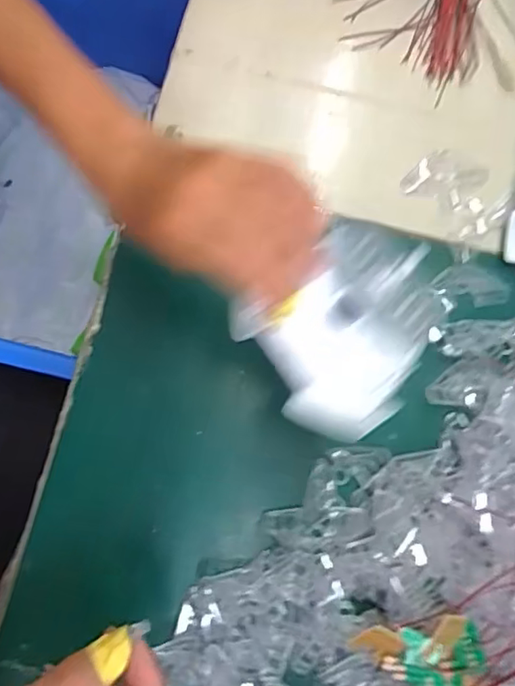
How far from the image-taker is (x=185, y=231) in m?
0.251

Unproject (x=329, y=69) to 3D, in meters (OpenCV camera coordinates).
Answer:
(0.059, -0.227, 0.417)

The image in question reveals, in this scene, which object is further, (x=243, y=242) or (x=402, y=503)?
(x=402, y=503)

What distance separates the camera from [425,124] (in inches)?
16.33

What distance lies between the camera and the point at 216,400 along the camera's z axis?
400 mm

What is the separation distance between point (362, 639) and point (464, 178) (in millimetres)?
316

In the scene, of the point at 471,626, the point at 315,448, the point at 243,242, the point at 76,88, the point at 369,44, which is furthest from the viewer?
the point at 369,44

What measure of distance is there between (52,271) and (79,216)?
3.52 inches

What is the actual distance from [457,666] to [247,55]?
1.426 ft

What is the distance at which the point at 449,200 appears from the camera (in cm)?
40.7

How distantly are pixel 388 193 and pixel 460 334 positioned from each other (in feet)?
0.382

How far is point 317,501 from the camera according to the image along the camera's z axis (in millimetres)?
369

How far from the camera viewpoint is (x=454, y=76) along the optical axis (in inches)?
16.54

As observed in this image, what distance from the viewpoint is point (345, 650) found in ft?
1.163

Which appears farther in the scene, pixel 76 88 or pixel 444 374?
pixel 444 374

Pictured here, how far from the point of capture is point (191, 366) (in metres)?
0.403

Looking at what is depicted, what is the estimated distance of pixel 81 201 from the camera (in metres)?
0.765

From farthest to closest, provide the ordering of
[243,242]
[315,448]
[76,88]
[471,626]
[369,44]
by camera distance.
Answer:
[369,44] > [315,448] > [471,626] > [76,88] > [243,242]

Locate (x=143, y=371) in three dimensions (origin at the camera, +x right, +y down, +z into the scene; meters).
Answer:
(-0.084, 0.017, 0.399)

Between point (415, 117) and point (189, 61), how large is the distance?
18.9cm

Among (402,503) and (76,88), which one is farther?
(402,503)

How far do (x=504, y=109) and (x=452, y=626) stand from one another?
1.191 ft

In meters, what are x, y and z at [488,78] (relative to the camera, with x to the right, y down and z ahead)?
(0.187, -0.218, 0.422)
